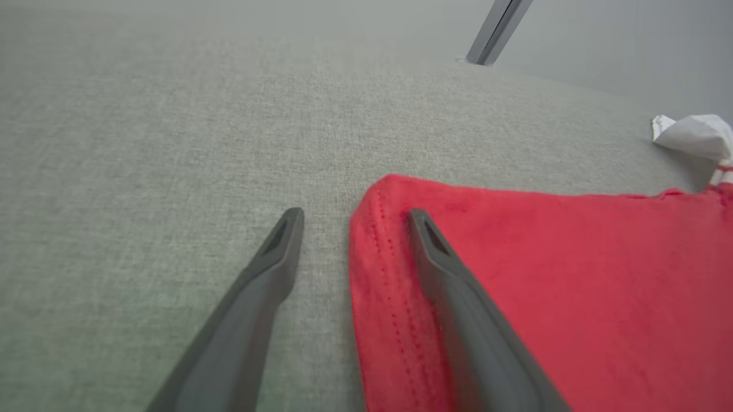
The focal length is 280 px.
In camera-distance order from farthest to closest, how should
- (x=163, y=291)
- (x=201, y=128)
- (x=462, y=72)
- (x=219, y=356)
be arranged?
1. (x=462, y=72)
2. (x=201, y=128)
3. (x=163, y=291)
4. (x=219, y=356)

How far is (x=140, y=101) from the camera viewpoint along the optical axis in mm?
136

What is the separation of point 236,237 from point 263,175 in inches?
1.21

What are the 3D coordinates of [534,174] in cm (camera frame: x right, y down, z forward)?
(9.5, -1.4, 15.9)

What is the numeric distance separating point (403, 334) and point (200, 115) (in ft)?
0.445

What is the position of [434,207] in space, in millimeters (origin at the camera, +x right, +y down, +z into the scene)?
(30, 4, 125)

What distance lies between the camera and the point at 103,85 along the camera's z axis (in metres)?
0.139

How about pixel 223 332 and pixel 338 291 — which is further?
pixel 338 291

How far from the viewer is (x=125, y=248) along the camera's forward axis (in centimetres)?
9.3

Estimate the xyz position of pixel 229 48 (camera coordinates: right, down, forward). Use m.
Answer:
(-0.090, -0.099, 0.182)

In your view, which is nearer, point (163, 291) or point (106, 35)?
point (163, 291)

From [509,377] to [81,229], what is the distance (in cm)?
13.6

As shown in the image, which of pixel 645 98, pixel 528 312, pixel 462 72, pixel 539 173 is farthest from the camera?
pixel 645 98

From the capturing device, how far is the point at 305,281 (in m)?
0.099

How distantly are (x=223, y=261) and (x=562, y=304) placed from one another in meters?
0.132

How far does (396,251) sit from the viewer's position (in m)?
0.105

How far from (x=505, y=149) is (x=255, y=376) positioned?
16.6 centimetres

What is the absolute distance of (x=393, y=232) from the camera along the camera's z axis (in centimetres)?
11.0

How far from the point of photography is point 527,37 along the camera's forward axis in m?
0.507

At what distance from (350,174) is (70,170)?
113 mm

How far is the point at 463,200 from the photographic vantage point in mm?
131

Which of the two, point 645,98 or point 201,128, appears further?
point 645,98

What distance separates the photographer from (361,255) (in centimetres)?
10.3
